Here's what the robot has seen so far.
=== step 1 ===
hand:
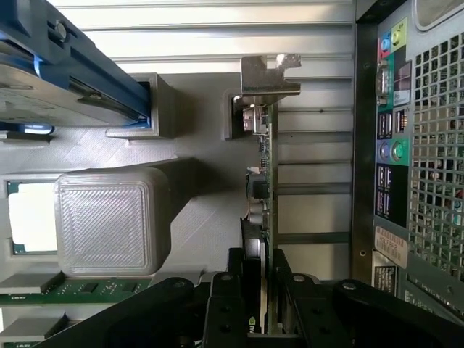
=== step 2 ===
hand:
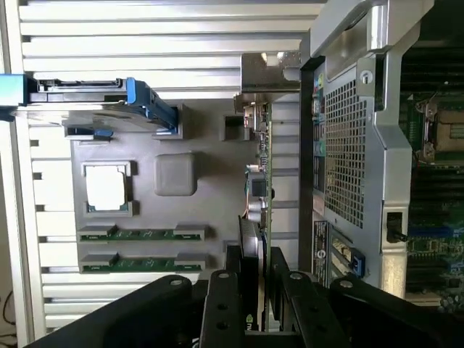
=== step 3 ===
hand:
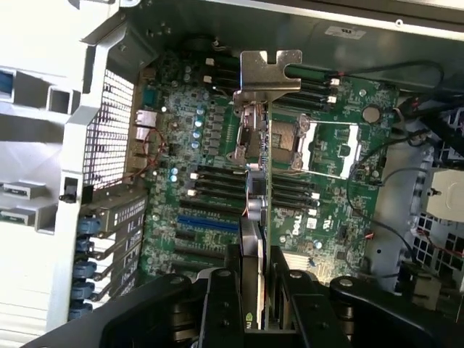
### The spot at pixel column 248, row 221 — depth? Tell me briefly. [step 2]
Its depth is about 0.153 m.

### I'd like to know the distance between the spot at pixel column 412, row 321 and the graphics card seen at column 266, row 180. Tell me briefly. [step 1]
Roughly 0.083 m.

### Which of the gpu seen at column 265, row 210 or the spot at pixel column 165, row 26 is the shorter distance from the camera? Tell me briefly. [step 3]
The gpu seen at column 265, row 210 is closer.

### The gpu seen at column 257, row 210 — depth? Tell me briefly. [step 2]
Estimated at 0.150 m.

